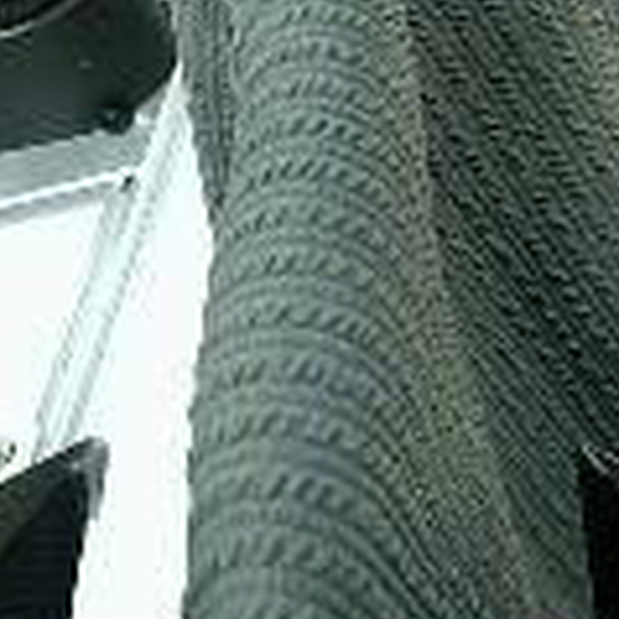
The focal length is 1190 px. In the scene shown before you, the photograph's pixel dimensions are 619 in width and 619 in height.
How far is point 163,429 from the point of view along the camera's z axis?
1.701 ft

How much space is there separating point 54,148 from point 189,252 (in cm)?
15.4

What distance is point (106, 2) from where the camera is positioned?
2.215 feet

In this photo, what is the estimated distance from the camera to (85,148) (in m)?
0.688

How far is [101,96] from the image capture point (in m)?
0.685

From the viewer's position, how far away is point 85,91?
2.233 ft

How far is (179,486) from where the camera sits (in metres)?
0.491

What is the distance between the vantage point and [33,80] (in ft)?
2.215

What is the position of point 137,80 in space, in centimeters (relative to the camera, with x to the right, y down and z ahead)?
(-9.9, -13.3, 69.7)

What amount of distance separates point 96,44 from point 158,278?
162mm

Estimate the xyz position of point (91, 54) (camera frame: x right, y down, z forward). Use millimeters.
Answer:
(-122, -143, 673)

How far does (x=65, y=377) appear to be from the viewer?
568mm

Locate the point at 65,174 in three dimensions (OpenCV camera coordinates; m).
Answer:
(-0.138, -0.076, 0.677)

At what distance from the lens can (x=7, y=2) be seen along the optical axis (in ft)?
2.128
